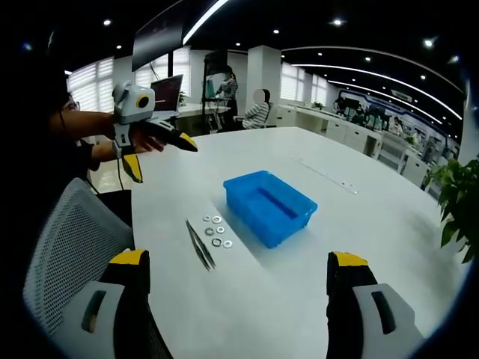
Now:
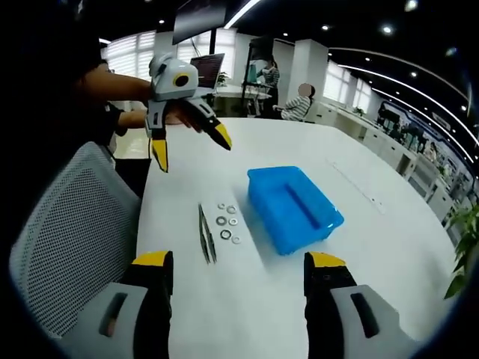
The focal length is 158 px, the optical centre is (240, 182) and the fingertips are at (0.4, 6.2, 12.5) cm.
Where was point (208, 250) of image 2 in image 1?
[205, 258]
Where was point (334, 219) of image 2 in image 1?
[309, 207]
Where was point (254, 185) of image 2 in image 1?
[231, 194]
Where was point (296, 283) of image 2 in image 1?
[290, 271]
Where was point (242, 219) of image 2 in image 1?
[227, 226]
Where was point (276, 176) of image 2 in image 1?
[249, 182]
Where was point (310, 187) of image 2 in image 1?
[281, 185]
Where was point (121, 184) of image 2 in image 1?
[111, 216]
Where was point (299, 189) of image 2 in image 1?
[271, 189]
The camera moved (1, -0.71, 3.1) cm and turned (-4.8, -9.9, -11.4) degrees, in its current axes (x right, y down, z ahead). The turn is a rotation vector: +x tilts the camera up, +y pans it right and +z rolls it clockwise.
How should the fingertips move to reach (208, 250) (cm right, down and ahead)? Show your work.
Match in image 1: (205, 258)
Lens distortion: too large to triangulate
Depth ≈ 21.7 cm
Right of the camera ≈ -4.8 cm
Down from the camera ≈ 10.1 cm
From the fingertips = (right, down, depth) - fingertips = (-4.8, 10.1, 21.7) - (0.4, 6.2, 12.5) = (-5.2, 3.9, 9.2) cm
Is that point where the fingertips would close? no
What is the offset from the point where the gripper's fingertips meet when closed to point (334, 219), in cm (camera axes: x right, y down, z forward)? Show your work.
Match in image 1: (309, 207)
Lens distortion: too large to triangulate
Depth ≈ 23.6 cm
Right of the camera ≈ 16.5 cm
Down from the camera ≈ 6.4 cm
From the fingertips = (right, down, depth) - fingertips = (16.5, 6.4, 23.6) - (0.4, 6.2, 12.5) = (16.1, 0.2, 11.1) cm
Is that point where the fingertips would close? no
